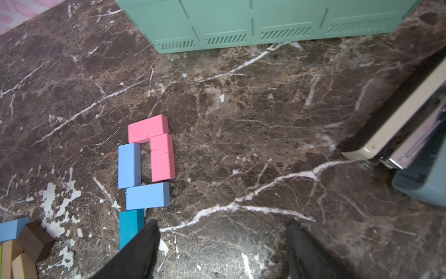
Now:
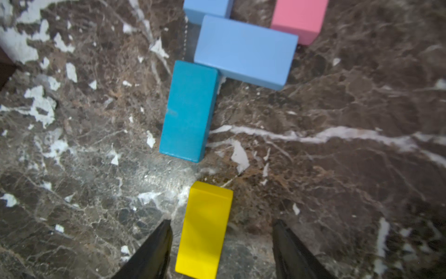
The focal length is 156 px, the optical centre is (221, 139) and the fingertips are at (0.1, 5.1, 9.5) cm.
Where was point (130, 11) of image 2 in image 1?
[101, 192]
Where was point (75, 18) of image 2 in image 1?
[79, 205]
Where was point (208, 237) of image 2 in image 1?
out of view
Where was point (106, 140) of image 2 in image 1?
[99, 264]
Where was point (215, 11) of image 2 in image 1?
[130, 185]
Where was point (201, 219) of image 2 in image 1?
out of view
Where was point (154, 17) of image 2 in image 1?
[111, 191]
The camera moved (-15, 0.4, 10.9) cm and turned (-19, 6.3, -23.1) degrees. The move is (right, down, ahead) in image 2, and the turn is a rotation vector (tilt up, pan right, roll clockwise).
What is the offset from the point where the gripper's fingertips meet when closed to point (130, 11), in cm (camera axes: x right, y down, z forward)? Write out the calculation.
Match in image 1: (101, 192)
Lens distortion: small, but non-square pixels can throw off triangulation
Depth by eye ≈ 12.0 cm
Right of the camera ≈ -7.0 cm
Down from the camera ≈ -9.2 cm
From the fingertips = (right, down, depth) − fingertips = (-7.0, -9.2, 12.0) − (0.1, 5.1, 9.5) = (-7.1, -14.3, 2.5) cm
If I closed now, would that point be between the fingertips? no
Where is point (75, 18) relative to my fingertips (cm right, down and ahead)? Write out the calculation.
Match in image 1: (79, 205)
Lens distortion: small, but non-square pixels can throw off triangulation
Depth by eye ≈ 12.6 cm
Right of the camera ≈ -11.8 cm
Down from the camera ≈ -9.1 cm
From the fingertips = (right, down, depth) − fingertips = (-11.8, -9.1, 12.6) − (0.1, 5.1, 9.5) = (-11.9, -14.2, 3.1) cm
If I closed now, would that point be between the fingertips? no
